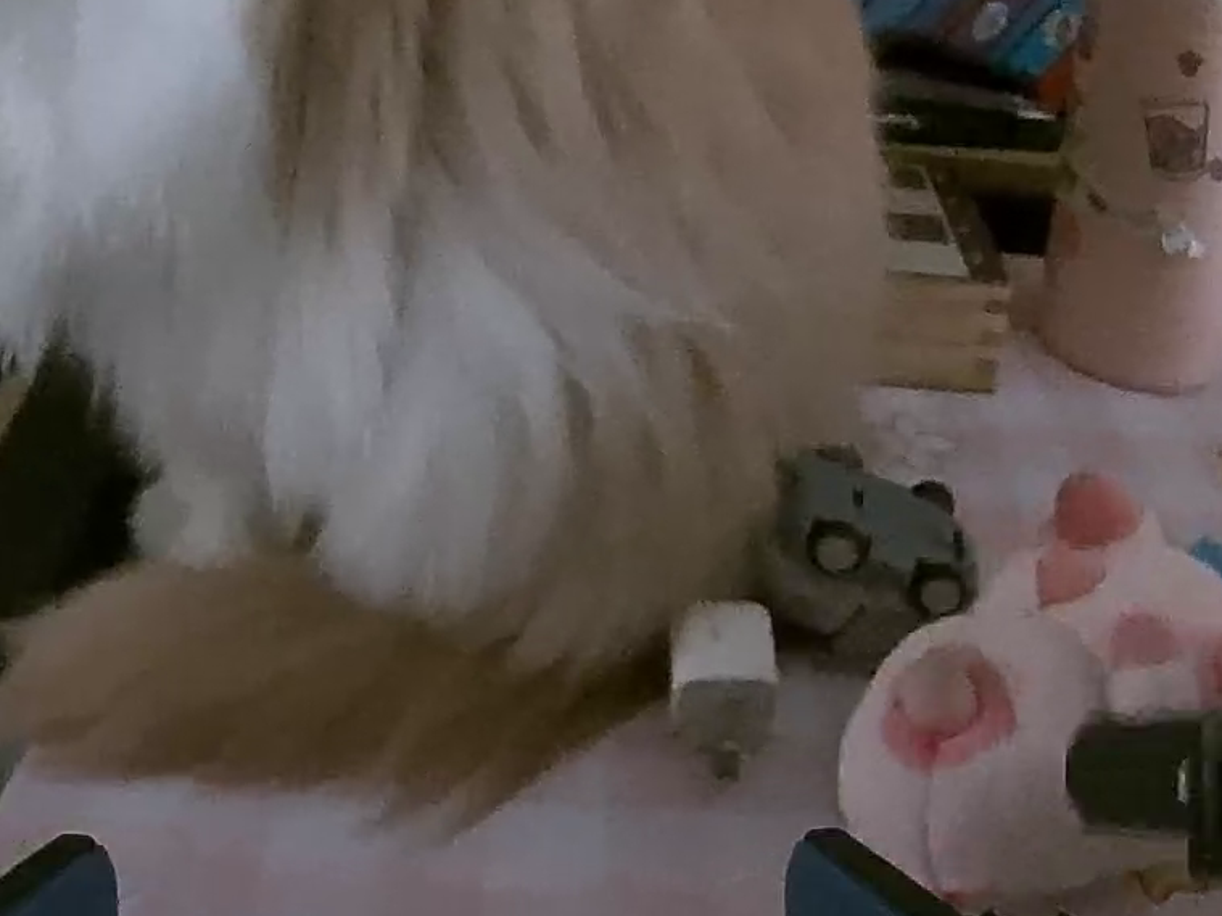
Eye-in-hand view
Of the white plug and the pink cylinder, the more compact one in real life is the white plug.
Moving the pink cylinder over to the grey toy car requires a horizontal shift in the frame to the left.
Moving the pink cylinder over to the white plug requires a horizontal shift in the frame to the left.
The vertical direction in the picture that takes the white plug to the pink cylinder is up.
